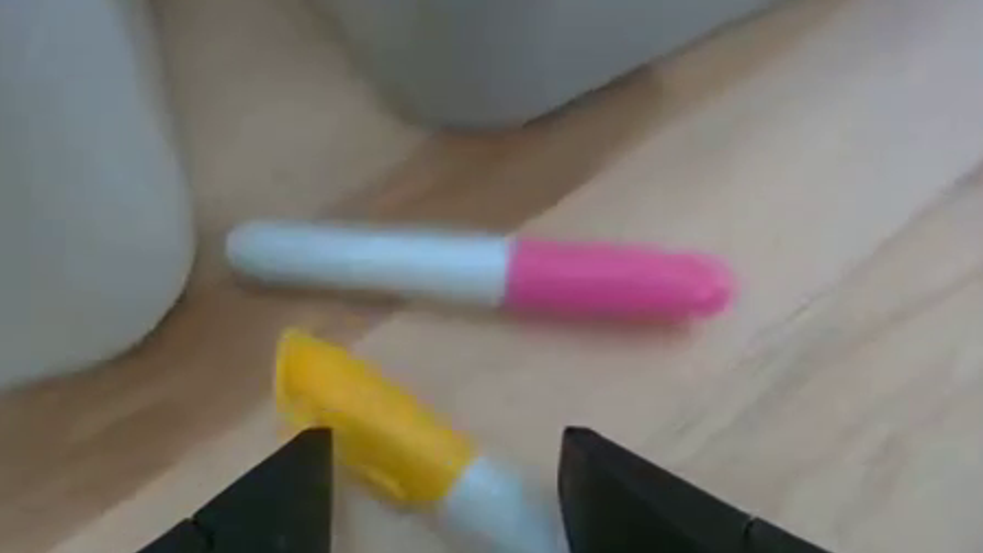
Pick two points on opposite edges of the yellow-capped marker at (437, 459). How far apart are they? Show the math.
Physical span: about 1.5 cm
Edge pixels: (403, 506), (458, 432)
Apparent span = sqrt((458 - 403)^2 + (506 - 432)^2) = 92 px
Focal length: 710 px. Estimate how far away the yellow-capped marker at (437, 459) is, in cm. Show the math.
Depth = focal length * physical span / apparent span = 710 * 1.5 / 92 = 11.6 cm
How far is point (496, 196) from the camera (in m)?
0.143
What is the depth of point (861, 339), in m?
0.130
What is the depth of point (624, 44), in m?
0.140
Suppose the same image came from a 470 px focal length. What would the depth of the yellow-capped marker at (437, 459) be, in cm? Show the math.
Depth = focal length * physical span / apparent span = 470 * 1.5 / 92 = 7.7 cm
